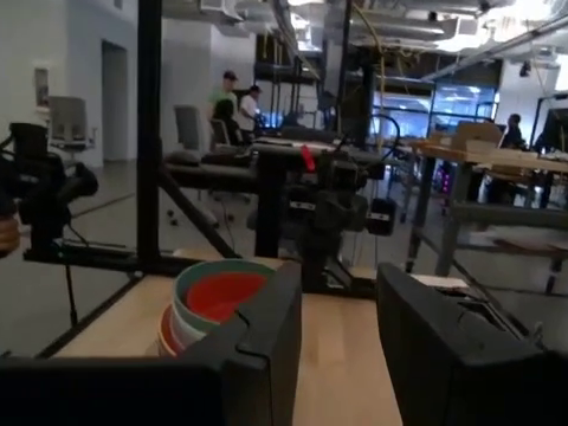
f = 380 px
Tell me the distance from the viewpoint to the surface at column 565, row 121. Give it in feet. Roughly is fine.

13 feet

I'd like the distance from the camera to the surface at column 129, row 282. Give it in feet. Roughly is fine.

3 feet

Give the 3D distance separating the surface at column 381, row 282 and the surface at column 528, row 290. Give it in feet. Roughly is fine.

12 feet

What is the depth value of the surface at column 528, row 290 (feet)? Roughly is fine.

10 feet

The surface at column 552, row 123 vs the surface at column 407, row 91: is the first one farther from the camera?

No

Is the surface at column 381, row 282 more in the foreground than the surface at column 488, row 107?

Yes

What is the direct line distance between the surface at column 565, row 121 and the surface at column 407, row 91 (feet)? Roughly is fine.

7 feet

